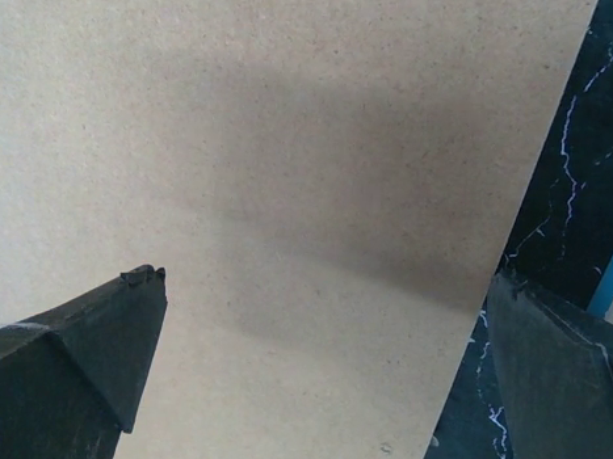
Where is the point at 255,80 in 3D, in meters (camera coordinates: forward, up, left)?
(0.147, 0.038, 0.013)

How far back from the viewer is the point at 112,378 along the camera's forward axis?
12.0 cm

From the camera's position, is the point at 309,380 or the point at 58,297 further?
the point at 58,297

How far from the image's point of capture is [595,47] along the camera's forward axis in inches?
4.24

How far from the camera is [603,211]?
0.409ft

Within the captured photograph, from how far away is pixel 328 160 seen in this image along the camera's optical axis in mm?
148

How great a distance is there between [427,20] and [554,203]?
0.169 ft

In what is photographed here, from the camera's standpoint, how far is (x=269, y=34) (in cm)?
13.8

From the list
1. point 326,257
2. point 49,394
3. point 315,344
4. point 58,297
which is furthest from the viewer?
point 58,297

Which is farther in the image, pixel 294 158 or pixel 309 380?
pixel 309 380

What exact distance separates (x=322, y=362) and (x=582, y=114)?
4.54 inches

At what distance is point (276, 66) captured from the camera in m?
0.141

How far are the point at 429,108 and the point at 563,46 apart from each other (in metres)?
0.031

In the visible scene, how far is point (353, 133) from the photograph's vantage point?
0.141 metres

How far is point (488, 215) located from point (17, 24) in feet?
0.494

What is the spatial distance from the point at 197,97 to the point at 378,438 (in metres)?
0.129

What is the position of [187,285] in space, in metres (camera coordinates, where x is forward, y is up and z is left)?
(0.204, -0.019, 0.041)

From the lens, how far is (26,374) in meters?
0.089

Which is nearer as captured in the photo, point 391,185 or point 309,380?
point 391,185

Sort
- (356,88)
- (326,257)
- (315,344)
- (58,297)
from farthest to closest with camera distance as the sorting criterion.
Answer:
1. (58,297)
2. (315,344)
3. (326,257)
4. (356,88)

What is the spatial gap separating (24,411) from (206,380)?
146 mm

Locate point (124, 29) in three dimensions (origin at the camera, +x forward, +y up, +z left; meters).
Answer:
(0.159, 0.055, 0.050)

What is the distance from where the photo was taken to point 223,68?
14.9 centimetres
